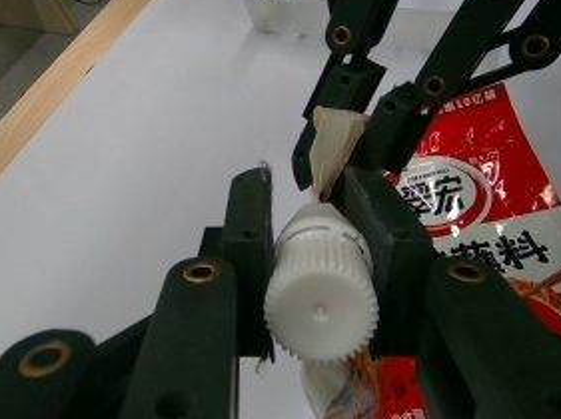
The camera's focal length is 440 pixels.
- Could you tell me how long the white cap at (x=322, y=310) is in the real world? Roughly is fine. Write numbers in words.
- three centimetres
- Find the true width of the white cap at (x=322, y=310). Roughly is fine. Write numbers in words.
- two centimetres
